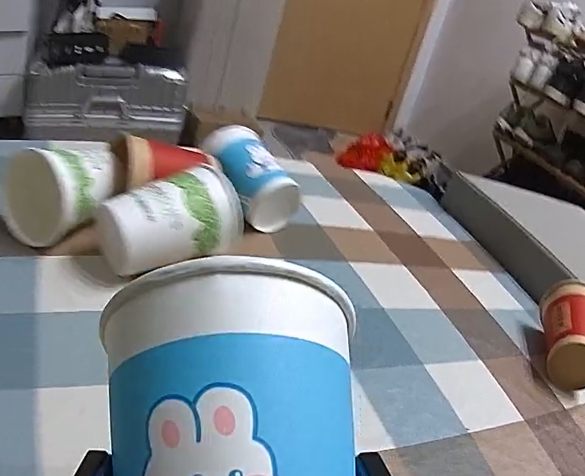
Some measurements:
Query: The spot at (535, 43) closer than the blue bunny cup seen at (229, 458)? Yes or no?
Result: no
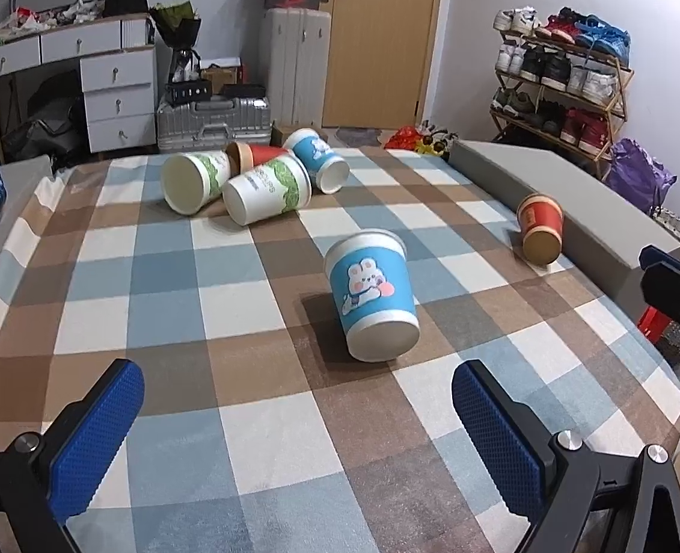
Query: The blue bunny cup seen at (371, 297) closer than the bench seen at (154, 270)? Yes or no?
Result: yes
